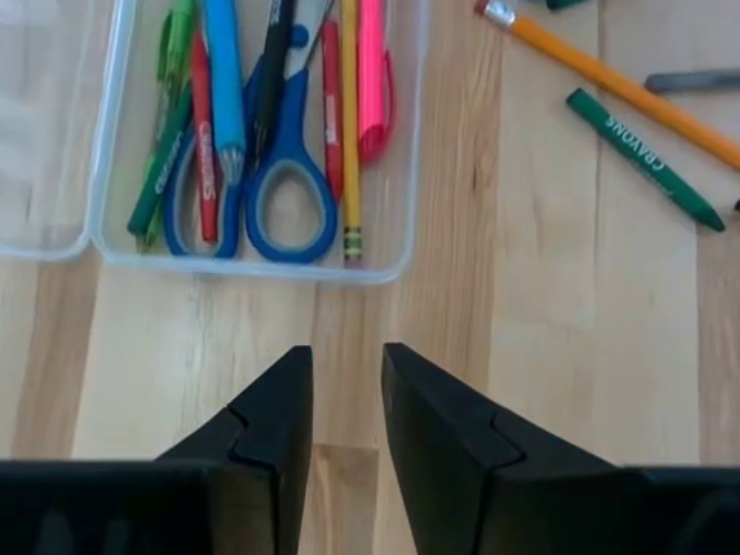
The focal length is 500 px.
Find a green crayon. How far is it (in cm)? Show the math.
Position in the image: (620, 137)
Edges: (572, 93), (720, 230)
Size in pixels = √((720 - 572)² + (230 - 93)²) = 202 px
True size ≈ 8.7 cm
Distance from the camera = focal length × true size / size in pixels = 500 × 8.7 / 202 = 21.5 cm
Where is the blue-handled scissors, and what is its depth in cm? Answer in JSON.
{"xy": [285, 161], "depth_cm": 21.7}
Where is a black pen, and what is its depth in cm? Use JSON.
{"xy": [272, 47], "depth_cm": 22.5}
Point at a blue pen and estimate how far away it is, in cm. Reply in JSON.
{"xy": [230, 137], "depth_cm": 20.6}
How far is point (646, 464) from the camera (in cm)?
20.9
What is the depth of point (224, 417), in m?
0.07
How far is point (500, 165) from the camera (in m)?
0.23
